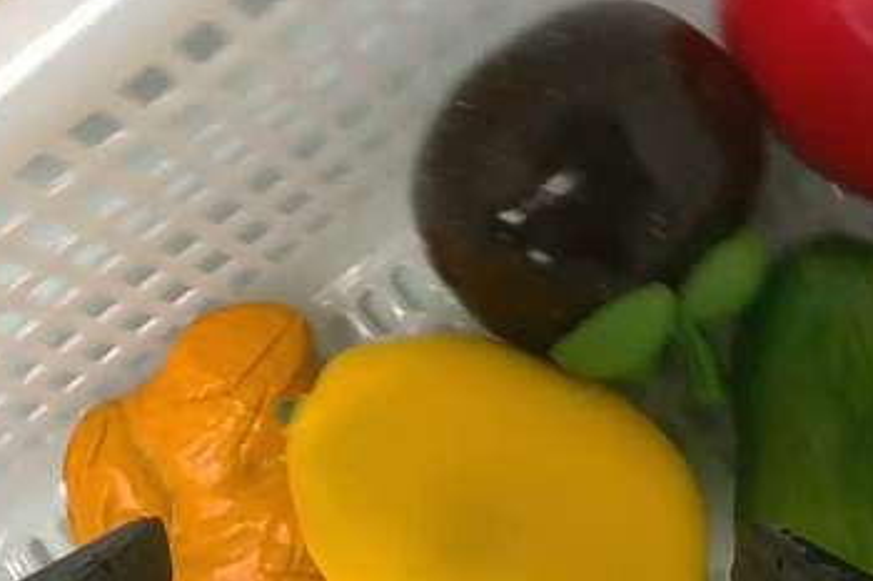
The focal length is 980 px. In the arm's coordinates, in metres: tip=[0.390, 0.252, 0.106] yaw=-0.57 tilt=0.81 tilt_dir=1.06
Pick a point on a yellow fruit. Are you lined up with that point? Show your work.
Yellow fruit: at (492, 512)
Spot straight below the gripper: (458, 520)
Error right in the picture ≈ 0.006 m
Error up in the picture ≈ 0.002 m
Picture right, in the arm's axes = (cos(yaw), sin(yaw)) = (cos(-0.57), sin(-0.57)) = (0.842, -0.540)
Picture up, in the arm's axes = (-sin(yaw), cos(yaw)) = (0.540, 0.842)
Move = error right · picture right + error up · picture up = 0.006 · (0.842, -0.540) + 0.002 · (0.540, 0.842) = (0.006, -0.002) m
Goal = tip + move = (0.390, 0.252) + (0.006, -0.002) = (0.396, 0.250) m
Distance to move = √(0.006² + (-0.002)²) = 0.006 m
Lined up (within 0.02 m)? 0.006 < 0.02, so yes
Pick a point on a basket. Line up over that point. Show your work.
Basket: at (23, 100)
Spot straight below the gripper: (458, 520)
Error right in the picture ≈ -0.059 m
Error up in the picture ≈ 0.063 m
Picture right, in the arm's axes = (cos(yaw), sin(yaw)) = (cos(-0.57), sin(-0.57)) = (0.842, -0.540)
Picture up, in the arm's axes = (-sin(yaw), cos(yaw)) = (0.540, 0.842)
Move = error right · picture right + error up · picture up = -0.059 · (0.842, -0.540) + 0.063 · (0.540, 0.842) = (-0.016, 0.085) m
Goal = tip + move = (0.390, 0.252) + (-0.016, 0.085) = (0.374, 0.337) m
Distance to move = √((-0.016)² + 0.085²) = 0.086 m
Lined up to begin with (within 0.02 m)? 0.086 ≥ 0.02, so no
